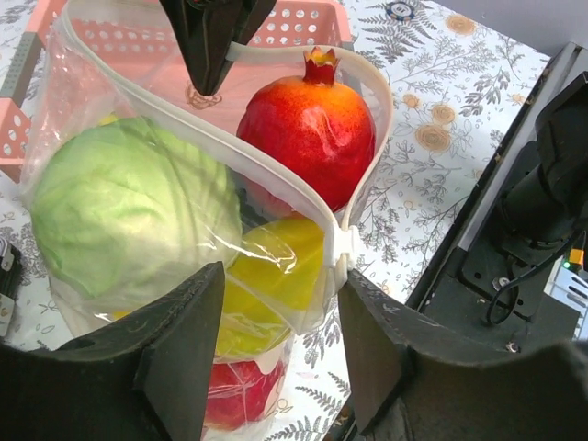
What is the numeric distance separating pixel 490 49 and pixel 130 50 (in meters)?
0.447

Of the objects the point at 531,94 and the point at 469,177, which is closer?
the point at 469,177

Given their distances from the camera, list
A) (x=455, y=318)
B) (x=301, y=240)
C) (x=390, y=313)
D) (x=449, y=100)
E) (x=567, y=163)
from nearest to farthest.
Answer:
(x=390, y=313), (x=301, y=240), (x=567, y=163), (x=455, y=318), (x=449, y=100)

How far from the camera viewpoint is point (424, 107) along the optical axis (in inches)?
18.05

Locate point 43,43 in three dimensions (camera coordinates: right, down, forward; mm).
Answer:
(-231, -163, 356)

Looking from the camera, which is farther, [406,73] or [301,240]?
[406,73]

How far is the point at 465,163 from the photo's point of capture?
0.424 meters

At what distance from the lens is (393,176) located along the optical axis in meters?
0.407

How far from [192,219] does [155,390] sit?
96 millimetres

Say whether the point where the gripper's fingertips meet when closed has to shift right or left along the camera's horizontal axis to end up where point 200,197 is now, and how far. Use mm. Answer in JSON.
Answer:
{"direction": "left", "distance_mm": 33}

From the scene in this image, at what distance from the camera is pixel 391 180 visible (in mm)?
405

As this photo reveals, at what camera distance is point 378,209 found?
38.7cm

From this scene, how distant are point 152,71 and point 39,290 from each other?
25.5 centimetres

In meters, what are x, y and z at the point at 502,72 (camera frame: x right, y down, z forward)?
(0.262, -0.187, 0.501)

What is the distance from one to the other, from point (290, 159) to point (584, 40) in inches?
22.26

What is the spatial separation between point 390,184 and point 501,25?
1.103 ft

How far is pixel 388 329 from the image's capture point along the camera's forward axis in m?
0.084

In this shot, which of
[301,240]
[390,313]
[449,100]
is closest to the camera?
[390,313]

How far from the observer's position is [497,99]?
1.561ft

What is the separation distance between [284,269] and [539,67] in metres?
0.520

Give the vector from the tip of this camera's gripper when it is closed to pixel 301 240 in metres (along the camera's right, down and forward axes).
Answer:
(0.009, -0.012, 0.014)

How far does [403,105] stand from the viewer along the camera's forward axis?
457 millimetres

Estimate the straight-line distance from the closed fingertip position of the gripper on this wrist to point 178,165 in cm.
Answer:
6.1

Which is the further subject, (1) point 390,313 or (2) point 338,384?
(2) point 338,384

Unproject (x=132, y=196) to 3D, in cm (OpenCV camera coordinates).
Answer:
(-6.3, -1.0, 15.2)

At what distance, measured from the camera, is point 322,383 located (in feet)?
1.003

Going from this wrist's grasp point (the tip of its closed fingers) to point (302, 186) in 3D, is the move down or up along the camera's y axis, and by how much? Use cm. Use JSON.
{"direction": "up", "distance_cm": 3.2}
